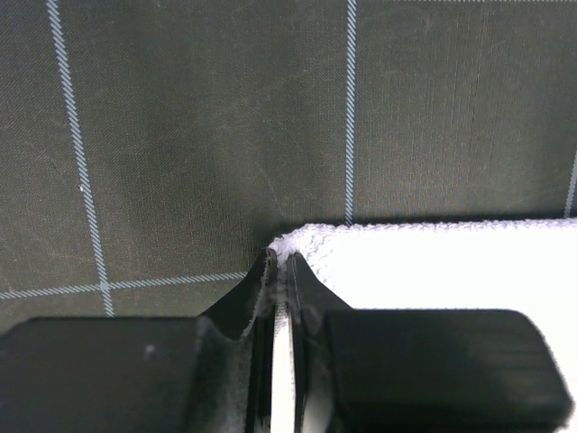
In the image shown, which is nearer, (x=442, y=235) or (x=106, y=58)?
(x=106, y=58)

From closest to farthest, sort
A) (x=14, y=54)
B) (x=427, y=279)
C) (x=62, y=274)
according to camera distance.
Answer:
(x=14, y=54)
(x=62, y=274)
(x=427, y=279)

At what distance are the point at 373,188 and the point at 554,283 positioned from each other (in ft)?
0.344

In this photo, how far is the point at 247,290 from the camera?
100 mm

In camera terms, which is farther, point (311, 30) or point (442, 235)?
point (442, 235)

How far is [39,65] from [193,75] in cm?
5.2

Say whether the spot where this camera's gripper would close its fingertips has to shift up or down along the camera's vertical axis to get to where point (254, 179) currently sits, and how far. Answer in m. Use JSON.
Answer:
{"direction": "up", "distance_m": 0.034}

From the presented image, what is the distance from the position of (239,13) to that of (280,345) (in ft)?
0.439

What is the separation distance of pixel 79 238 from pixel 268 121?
0.088 meters

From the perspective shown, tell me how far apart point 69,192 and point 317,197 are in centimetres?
9.7

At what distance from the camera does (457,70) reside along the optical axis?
0.142 metres

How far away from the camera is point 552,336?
179 mm

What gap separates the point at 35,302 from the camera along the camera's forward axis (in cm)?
14.4

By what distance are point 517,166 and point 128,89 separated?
0.166 meters

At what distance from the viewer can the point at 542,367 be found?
0.032m

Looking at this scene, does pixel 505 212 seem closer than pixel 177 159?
No

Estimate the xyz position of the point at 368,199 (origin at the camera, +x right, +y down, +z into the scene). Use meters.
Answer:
(0.034, -0.008, 0.152)

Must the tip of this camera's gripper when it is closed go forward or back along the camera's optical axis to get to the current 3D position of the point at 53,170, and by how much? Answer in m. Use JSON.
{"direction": "back", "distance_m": 0.018}

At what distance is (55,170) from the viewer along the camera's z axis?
0.432ft

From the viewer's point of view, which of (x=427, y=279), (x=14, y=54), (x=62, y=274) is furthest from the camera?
(x=427, y=279)

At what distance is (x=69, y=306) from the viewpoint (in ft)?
0.480

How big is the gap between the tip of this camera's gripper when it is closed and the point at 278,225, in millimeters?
16

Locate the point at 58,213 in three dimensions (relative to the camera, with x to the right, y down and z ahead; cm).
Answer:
(-9.0, -0.2, 13.6)

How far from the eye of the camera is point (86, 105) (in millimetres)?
127

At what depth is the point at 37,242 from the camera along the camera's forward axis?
13.8cm

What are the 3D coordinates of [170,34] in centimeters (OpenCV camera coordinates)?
(-4.2, -6.5, 12.5)

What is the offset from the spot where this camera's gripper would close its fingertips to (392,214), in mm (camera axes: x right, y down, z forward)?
(49, -20, 6)
